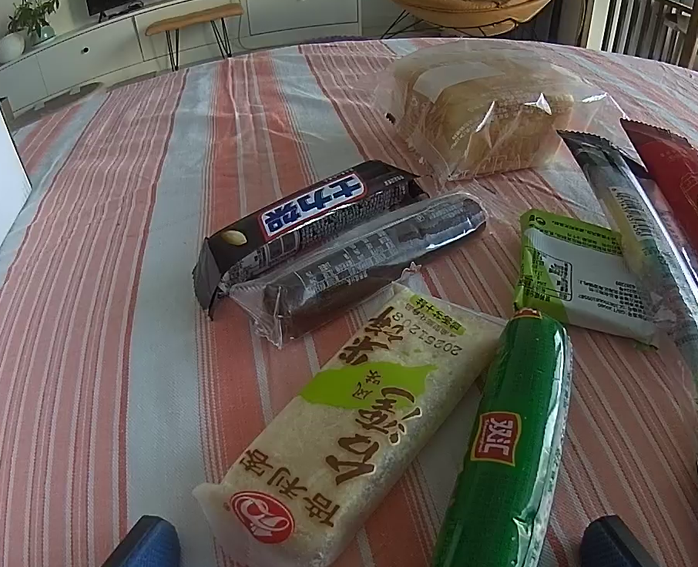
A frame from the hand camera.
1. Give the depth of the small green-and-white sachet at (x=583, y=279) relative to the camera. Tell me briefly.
About 15.5 cm from the camera.
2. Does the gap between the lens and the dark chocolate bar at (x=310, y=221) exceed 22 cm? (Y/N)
N
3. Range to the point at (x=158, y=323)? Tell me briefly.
Approximately 16.1 cm.
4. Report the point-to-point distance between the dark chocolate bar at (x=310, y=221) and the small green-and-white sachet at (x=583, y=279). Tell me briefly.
Best guess: 10.0 cm.
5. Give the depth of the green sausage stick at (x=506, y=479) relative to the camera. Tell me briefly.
About 9.2 cm from the camera.
